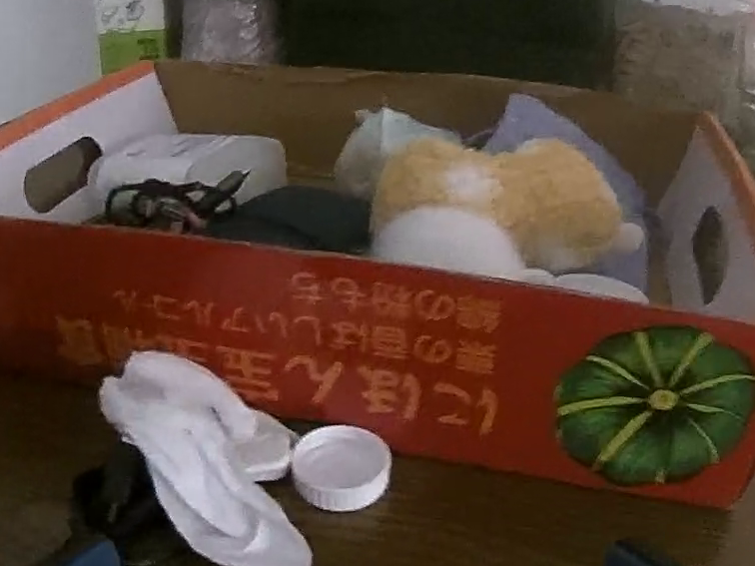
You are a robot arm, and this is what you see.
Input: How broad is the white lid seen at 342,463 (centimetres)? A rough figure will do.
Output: 3 centimetres
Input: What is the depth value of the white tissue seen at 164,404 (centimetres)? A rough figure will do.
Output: 20 centimetres
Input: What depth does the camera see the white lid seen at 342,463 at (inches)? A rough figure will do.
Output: 9 inches
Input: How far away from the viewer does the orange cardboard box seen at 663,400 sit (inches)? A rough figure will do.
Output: 8 inches
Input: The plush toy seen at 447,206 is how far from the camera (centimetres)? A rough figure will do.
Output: 27 centimetres
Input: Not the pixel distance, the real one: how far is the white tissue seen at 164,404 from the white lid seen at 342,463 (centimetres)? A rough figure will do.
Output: 6 centimetres
